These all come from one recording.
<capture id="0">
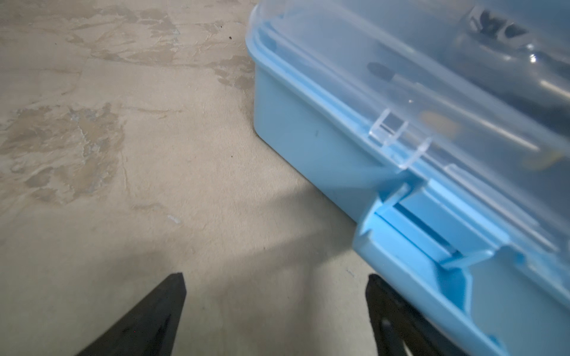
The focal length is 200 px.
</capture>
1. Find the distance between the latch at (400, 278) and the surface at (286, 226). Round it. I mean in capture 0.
Around 8 cm, point to point.
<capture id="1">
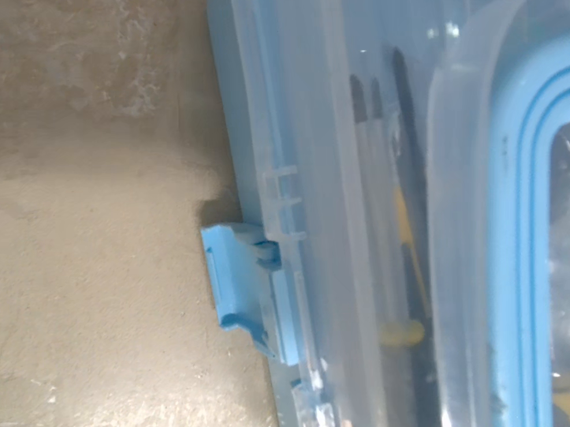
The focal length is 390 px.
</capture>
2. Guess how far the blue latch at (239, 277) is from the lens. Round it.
Looks like 18 cm.
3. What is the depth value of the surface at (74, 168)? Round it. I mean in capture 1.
17 cm, roughly.
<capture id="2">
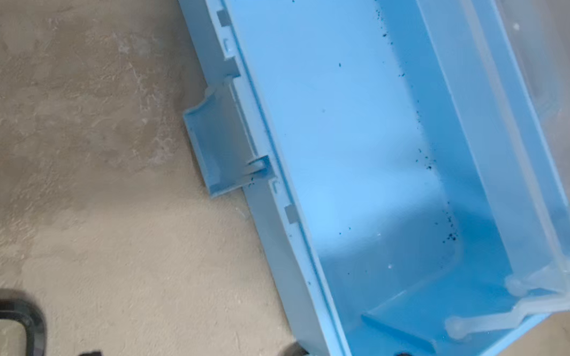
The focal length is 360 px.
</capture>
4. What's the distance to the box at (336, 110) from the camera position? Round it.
24 cm, roughly.
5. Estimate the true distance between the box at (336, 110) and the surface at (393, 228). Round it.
Roughly 8 cm.
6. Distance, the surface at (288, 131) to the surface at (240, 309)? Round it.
It comes to 10 cm.
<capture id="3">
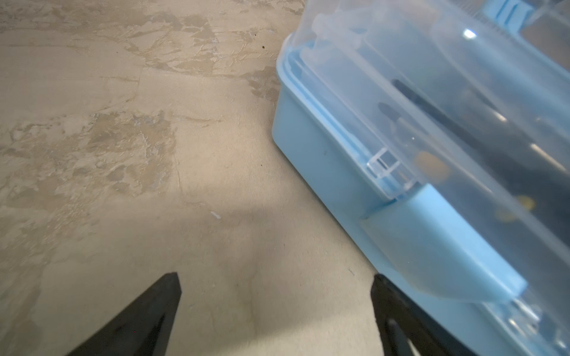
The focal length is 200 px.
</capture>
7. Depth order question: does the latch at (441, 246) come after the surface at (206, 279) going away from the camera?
No
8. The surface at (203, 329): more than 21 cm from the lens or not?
No
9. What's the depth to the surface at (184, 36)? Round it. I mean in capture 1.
18 cm.
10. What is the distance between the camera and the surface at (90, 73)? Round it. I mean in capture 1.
Approximately 17 cm.
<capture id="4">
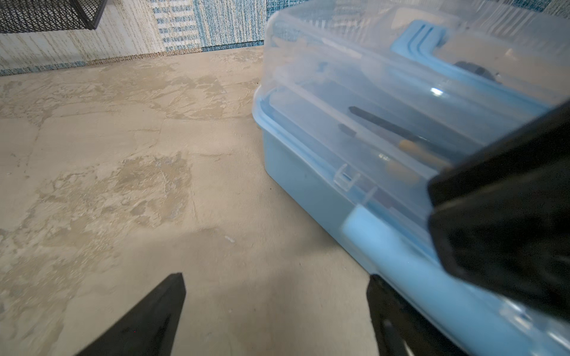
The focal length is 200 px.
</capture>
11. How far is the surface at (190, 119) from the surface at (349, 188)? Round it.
Around 22 cm.
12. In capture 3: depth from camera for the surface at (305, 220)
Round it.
17 cm from the camera.
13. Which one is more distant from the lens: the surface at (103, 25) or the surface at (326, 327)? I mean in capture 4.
The surface at (103, 25) lies farther out.
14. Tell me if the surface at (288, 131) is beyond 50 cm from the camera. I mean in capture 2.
No
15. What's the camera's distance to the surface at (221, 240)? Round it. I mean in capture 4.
The surface at (221, 240) sits about 17 cm away.
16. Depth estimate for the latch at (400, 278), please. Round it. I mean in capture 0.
Maybe 7 cm.
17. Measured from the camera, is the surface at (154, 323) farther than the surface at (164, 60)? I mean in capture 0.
No
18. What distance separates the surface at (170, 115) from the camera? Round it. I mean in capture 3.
That's 20 cm.
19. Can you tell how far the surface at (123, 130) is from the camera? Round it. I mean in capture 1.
Close to 17 cm.
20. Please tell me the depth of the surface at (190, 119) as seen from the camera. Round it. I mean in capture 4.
Its depth is about 25 cm.
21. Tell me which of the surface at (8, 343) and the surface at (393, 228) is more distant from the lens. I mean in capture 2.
The more distant is the surface at (393, 228).
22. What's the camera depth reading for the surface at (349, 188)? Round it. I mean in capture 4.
The surface at (349, 188) sits about 11 cm away.
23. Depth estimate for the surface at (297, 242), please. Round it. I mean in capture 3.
16 cm or so.
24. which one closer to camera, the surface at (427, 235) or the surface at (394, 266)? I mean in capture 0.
The surface at (394, 266) is closest.
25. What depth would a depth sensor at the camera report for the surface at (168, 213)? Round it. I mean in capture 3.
It's 16 cm away.
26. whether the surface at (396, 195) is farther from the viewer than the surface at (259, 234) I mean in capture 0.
No
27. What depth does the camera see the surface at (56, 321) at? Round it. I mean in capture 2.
Its depth is about 17 cm.
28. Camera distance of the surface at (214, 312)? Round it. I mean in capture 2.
I'd say 20 cm.
